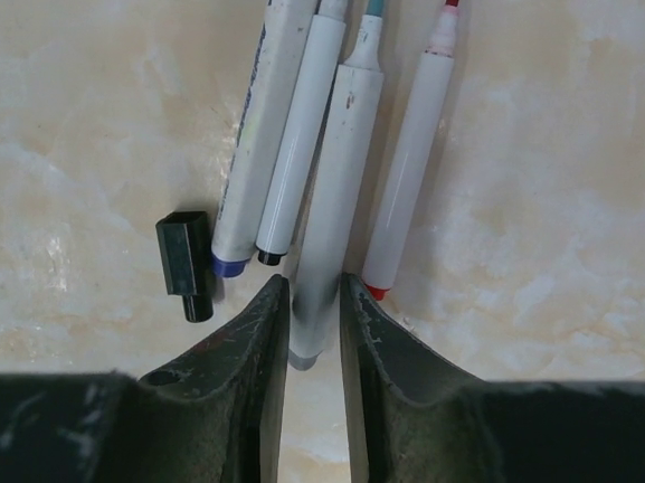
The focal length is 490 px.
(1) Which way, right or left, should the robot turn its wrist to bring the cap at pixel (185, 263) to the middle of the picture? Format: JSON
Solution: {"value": "left"}
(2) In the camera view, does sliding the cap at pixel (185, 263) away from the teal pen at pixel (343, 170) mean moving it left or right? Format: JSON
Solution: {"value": "left"}
